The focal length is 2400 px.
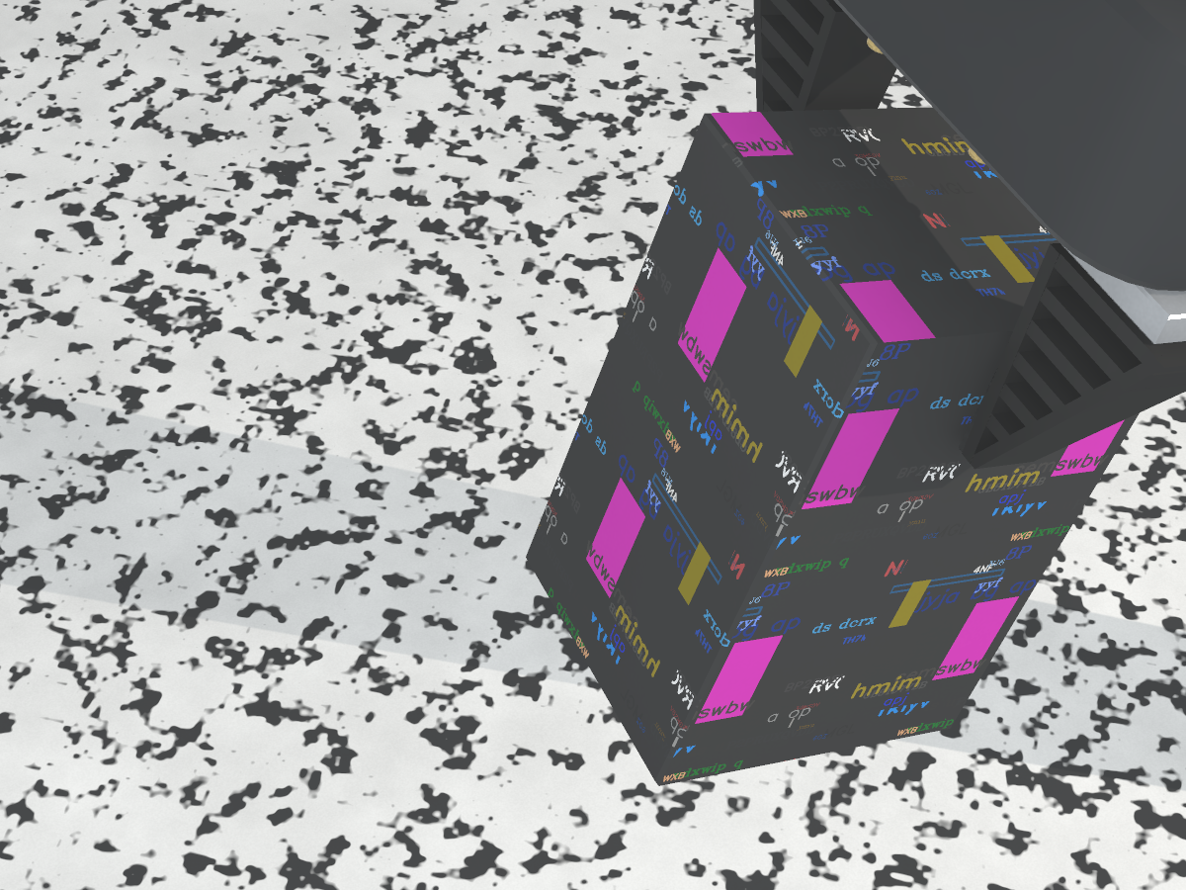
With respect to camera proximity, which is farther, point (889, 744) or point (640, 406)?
point (889, 744)

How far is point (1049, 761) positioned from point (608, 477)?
0.422 m

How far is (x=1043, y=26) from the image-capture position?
1.269ft

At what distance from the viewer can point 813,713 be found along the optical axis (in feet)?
1.585

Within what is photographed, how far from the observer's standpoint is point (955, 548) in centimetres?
46.2

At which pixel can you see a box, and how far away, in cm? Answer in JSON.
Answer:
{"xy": [807, 448], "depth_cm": 42.1}

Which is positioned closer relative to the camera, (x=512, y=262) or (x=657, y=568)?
(x=657, y=568)

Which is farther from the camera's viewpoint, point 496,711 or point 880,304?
point 496,711

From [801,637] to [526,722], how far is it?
417 mm

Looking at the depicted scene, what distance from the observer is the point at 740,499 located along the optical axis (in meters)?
0.441

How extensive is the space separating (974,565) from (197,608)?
0.492 m

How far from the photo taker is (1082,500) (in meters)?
0.470

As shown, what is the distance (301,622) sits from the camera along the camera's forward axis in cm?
90.1

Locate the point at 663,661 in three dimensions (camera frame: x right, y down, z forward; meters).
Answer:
(0.014, 0.042, 0.469)

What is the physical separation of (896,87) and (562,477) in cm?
71.2

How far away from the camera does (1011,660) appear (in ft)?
2.927

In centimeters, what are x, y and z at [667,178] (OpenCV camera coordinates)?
(3.5, -12.3, 111.0)

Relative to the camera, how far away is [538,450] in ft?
3.192
